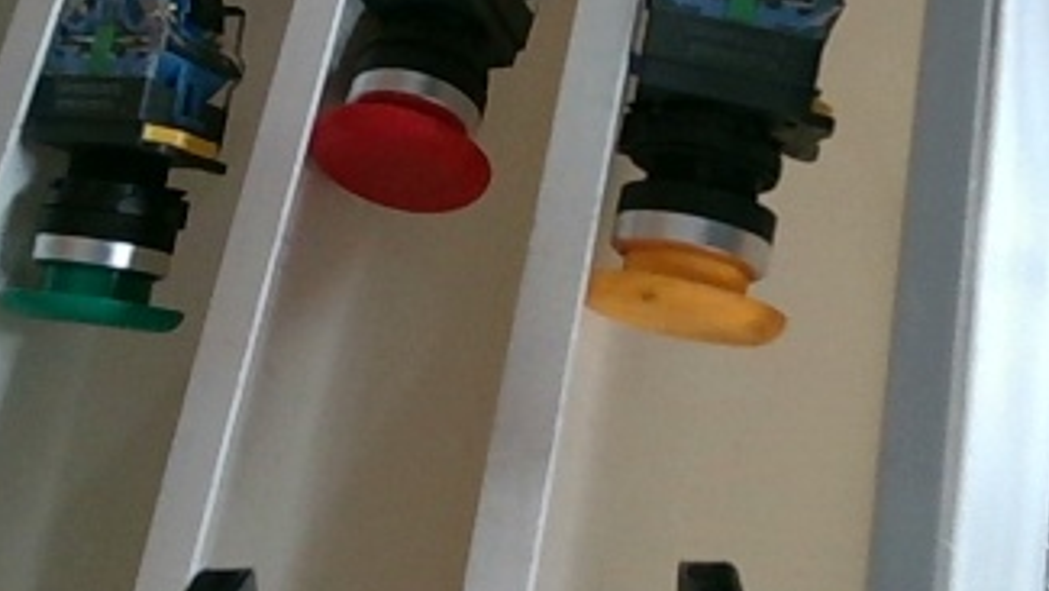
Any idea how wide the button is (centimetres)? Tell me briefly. The button: about 1.5 centimetres.
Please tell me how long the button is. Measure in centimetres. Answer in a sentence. I'd say 3.3 centimetres.
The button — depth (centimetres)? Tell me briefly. About 21.8 centimetres.
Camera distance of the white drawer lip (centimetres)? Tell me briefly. Estimated at 19.6 centimetres.
